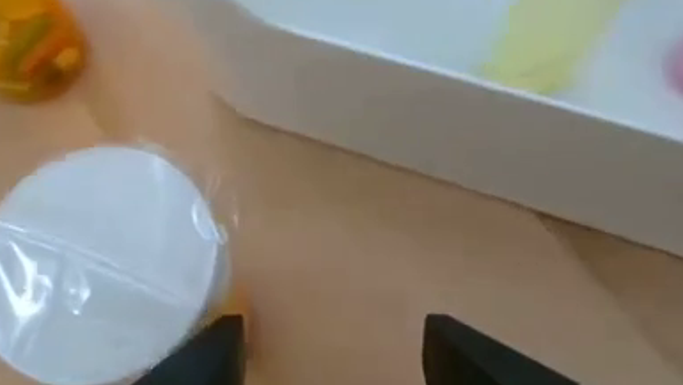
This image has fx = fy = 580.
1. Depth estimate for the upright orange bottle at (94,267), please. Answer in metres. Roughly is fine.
about 0.10 metres
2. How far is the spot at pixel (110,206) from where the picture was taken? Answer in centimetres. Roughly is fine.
about 10 centimetres
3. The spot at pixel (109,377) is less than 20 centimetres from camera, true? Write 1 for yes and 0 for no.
1
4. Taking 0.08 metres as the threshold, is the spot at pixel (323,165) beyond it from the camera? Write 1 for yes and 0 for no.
1
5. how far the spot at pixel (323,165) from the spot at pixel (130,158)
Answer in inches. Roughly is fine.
about 3 inches
